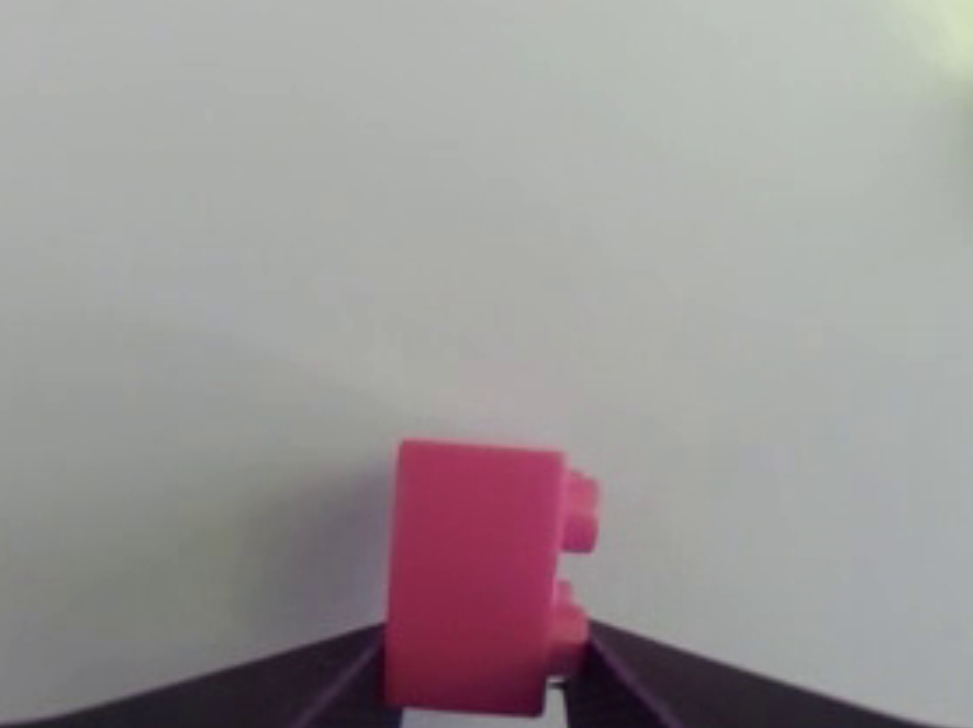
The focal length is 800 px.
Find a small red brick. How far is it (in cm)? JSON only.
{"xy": [477, 572], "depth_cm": 9.8}
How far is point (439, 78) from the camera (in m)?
0.119
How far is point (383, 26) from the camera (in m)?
0.118
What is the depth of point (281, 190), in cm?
12.3
